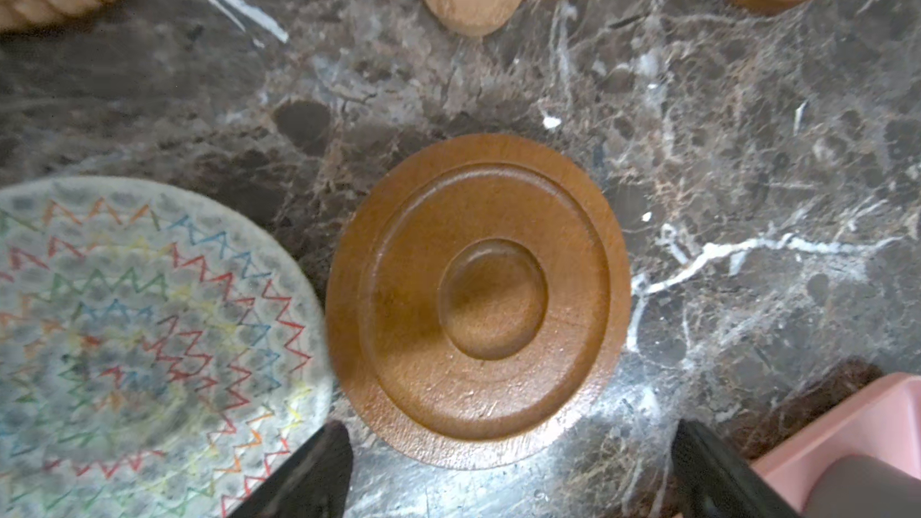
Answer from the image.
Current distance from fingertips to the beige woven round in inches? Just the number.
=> 4.2
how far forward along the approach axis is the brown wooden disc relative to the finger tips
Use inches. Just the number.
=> 1.8
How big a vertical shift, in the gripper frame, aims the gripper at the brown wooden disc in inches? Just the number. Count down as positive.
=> -0.4
